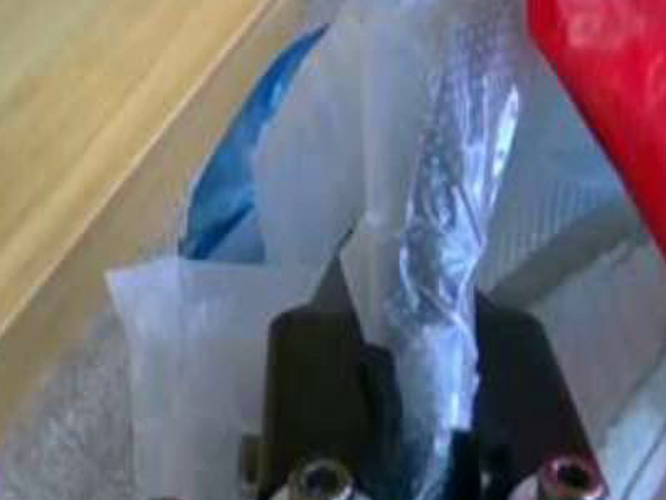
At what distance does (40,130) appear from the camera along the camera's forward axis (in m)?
0.38

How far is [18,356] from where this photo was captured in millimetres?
374

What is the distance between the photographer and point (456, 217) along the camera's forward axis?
13.0 centimetres

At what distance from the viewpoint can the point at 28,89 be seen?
38.4cm

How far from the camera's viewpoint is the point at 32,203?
36.4cm

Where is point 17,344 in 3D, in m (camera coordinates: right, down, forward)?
(-0.146, 0.033, 0.364)

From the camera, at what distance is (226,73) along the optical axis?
44.5 cm

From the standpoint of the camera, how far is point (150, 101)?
1.321 feet

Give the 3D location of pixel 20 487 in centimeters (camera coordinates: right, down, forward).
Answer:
(-16.1, 9.2, 40.4)

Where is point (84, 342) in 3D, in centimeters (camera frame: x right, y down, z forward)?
(-13.8, 3.9, 44.0)

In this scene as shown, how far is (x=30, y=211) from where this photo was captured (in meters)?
0.36

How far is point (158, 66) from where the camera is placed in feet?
1.35
